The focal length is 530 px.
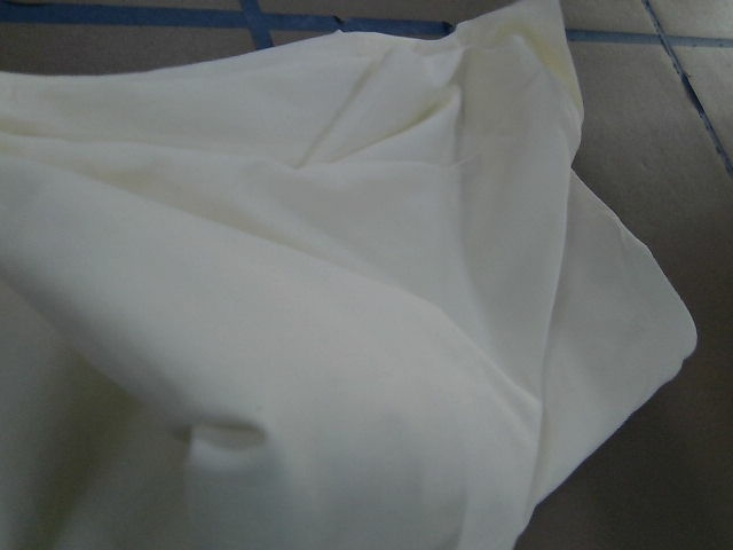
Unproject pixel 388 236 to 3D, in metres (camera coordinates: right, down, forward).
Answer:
(0.010, -0.019, 0.240)

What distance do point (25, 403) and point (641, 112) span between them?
434mm

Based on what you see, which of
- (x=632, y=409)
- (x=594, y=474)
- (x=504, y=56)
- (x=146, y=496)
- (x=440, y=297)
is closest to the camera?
(x=146, y=496)

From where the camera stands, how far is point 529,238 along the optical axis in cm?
27.9

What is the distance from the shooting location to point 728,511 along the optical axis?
12.11 inches

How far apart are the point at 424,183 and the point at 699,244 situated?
25.0 centimetres

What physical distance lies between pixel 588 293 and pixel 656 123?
0.657ft

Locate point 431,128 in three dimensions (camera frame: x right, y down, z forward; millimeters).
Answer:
(33, -76, 271)

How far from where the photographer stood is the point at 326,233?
22.2 cm

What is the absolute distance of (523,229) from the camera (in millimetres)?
279

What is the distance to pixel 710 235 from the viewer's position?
400mm

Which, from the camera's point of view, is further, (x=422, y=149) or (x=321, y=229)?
(x=422, y=149)

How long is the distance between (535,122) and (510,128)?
1.9 centimetres

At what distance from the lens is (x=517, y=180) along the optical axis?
0.288 metres

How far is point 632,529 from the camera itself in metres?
0.267

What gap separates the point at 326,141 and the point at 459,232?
0.256 ft

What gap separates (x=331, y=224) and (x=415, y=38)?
0.488 feet

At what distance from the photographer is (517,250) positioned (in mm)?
274

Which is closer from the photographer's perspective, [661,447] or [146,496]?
[146,496]

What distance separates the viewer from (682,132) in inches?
16.95

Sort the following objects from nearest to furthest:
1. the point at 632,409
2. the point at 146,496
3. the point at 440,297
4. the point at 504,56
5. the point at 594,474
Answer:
1. the point at 146,496
2. the point at 440,297
3. the point at 594,474
4. the point at 632,409
5. the point at 504,56

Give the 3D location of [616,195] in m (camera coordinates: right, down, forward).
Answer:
(0.167, -0.055, 0.356)
